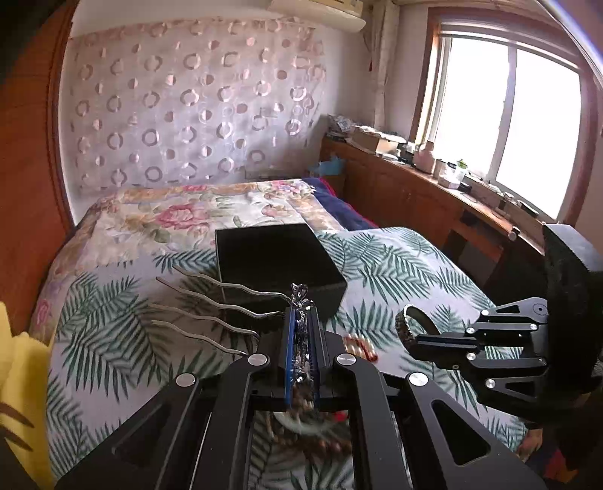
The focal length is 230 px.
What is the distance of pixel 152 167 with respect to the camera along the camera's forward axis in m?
1.54

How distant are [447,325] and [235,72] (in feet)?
6.77

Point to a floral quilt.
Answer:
(181, 215)

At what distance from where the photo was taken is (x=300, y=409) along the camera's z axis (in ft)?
0.53

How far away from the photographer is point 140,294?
24.6 cm

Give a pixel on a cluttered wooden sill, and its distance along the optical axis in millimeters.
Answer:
[430,179], 1281 millimeters

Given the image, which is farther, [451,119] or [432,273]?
[451,119]

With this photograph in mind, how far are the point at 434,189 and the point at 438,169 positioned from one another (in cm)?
29.3

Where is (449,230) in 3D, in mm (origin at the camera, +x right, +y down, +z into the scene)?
(884, -158, 1172)

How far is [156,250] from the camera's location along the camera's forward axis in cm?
72.8

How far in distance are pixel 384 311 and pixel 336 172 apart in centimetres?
176.6

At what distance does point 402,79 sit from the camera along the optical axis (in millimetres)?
1491

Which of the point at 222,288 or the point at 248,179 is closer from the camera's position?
the point at 222,288

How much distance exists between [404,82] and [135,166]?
8.030 ft

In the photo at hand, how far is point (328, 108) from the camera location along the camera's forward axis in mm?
1912

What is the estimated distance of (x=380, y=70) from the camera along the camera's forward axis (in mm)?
1511

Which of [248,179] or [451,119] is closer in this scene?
[451,119]

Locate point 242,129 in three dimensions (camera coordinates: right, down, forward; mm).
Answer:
(-496, -1089, 1725)

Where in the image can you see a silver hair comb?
(211, 301)

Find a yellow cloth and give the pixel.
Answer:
[19, 369]

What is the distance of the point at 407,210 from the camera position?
1430 mm

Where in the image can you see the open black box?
(275, 260)
